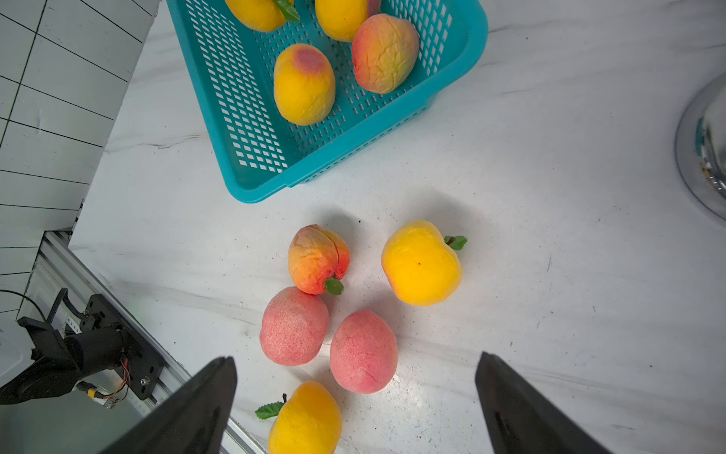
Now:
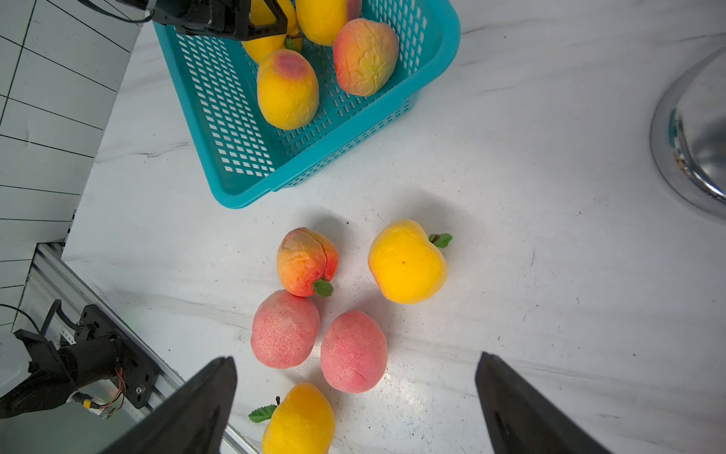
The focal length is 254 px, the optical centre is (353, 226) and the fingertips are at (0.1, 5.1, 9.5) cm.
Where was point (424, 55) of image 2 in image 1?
[447, 53]
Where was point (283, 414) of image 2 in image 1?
[290, 411]
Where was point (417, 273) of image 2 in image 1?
[432, 275]
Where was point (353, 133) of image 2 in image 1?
[371, 131]
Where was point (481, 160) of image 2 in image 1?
[498, 163]
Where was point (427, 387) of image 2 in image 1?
[436, 390]
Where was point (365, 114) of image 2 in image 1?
[385, 112]
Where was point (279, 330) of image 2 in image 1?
[289, 327]
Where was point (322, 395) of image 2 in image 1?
[329, 394]
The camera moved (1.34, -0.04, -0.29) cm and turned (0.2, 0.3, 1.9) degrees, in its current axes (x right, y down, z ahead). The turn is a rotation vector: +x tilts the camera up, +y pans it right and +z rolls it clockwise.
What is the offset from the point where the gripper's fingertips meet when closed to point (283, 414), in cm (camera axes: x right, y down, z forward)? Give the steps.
Match in image 1: (290, 411)
Lens distortion: small
With the camera's turn undone = (290, 411) rotated by (-0.2, -0.3, -1.9) degrees = (295, 415)
Parallax in x = 295 - 283 = 12 px
Pixels from centre = 295 - 353 = -58 px
Depth = (focal length * move right - pixels from centre * move ahead) / parallax = (254 * 1.34 - (-58) * (-0.29)) / 12 = (340.36 - 16.82) / 12 = 323.54 / 12 = 27.0 cm
Right of the camera ~ -7.4 cm
Down from the camera ~ 18.6 cm
Offset = (right, down, depth) - fingertips = (-7.4, 18.6, 27.0) - (0.1, 5.1, 9.5) = (-7.5, 13.5, 17.5) cm
Is that point where the fingertips would close? no
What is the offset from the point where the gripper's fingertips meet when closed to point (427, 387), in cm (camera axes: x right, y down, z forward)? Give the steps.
Match in image 1: (436, 390)
Lens distortion: small
With the camera's turn undone = (436, 390) rotated by (-0.2, -0.3, -1.9) degrees = (440, 388)
Parallax in x = 440 - 427 = 13 px
Pixels from centre = 440 - 353 = 87 px
Depth = (focal length * move right - pixels from centre * move ahead) / parallax = (254 * 1.34 - 87 * (-0.29)) / 13 = (340.36 - (-25.23)) / 13 = 365.59 / 13 = 28.1 cm
Right of the camera ~ 8.2 cm
Down from the camera ~ 16.5 cm
Offset = (right, down, depth) - fingertips = (8.2, 16.5, 28.1) - (0.1, 5.1, 9.5) = (8.1, 11.4, 18.6) cm
Is that point where the fingertips would close? no
